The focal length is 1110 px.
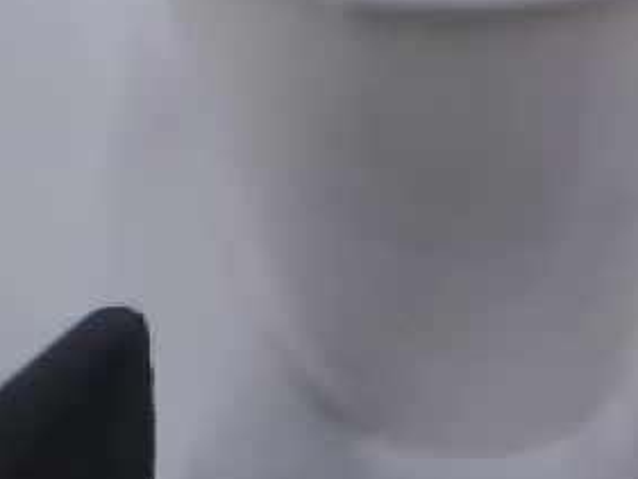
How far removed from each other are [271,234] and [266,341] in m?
0.019

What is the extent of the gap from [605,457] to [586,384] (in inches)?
0.42

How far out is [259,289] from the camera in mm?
165

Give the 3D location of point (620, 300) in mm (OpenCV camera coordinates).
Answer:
(43, 9, 159)

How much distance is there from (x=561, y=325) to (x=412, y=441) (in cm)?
2.7

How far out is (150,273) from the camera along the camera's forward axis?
168mm

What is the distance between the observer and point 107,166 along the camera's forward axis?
182 mm

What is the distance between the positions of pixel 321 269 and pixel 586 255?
0.039m

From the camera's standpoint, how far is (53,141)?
18.6 centimetres

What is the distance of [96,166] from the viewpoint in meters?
0.182

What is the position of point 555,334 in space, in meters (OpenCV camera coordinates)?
(0.033, 0.013, 0.157)

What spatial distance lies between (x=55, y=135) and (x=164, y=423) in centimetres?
5.9

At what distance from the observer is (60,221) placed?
0.175m

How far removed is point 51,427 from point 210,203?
8.5 centimetres

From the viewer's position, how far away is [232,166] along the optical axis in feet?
0.594

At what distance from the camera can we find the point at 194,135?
18.6 centimetres

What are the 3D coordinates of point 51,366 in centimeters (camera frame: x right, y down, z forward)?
(-2.3, 1.1, 10.4)

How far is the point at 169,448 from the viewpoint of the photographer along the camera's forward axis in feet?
0.492
